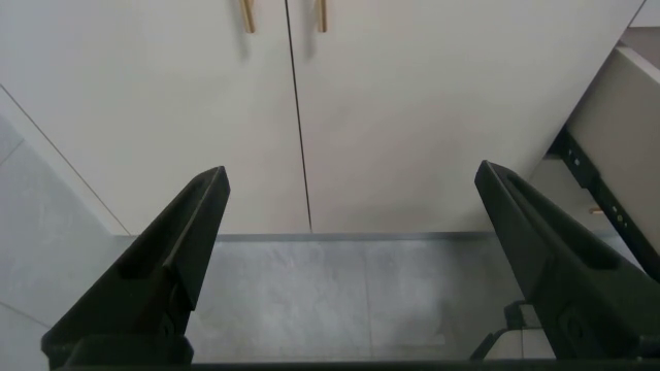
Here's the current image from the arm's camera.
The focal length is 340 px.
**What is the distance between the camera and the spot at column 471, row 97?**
0.45 m

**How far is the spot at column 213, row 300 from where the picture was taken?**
0.70 m

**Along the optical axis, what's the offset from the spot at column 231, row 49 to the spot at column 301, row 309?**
0.30 m

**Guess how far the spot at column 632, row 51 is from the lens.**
0.42 m

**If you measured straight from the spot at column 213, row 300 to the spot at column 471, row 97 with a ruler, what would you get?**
0.61 m

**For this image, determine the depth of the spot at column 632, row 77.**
0.41 m

